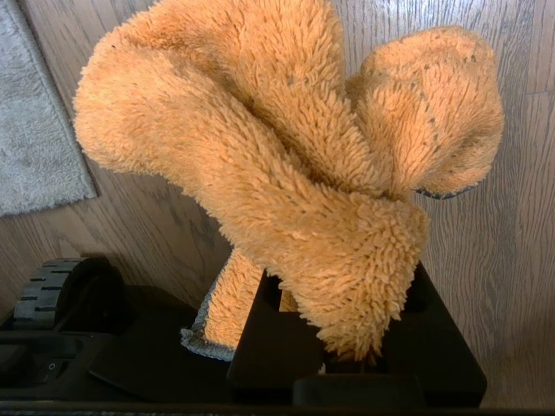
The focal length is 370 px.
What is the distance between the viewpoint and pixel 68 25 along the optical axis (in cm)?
40.5

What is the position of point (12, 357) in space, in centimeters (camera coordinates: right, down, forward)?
(-23.9, 13.5, 34.9)

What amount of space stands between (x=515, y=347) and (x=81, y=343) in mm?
591

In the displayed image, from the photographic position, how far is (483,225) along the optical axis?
465 mm

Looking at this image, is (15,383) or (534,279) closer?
(15,383)

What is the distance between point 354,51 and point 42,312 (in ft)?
1.462

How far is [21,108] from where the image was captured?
0.432 meters

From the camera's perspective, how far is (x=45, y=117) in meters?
0.439

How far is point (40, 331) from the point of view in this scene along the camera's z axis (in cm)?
39.9

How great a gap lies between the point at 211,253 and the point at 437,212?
12.01 inches

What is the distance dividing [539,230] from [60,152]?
607 millimetres

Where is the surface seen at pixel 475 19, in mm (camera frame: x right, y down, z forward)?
(202, -193, 364)

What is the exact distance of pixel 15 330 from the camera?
16.75 inches

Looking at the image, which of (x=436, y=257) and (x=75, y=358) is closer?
(x=75, y=358)

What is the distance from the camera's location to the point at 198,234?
19.93 inches

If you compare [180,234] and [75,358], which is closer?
[75,358]

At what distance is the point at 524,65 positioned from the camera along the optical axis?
378 mm
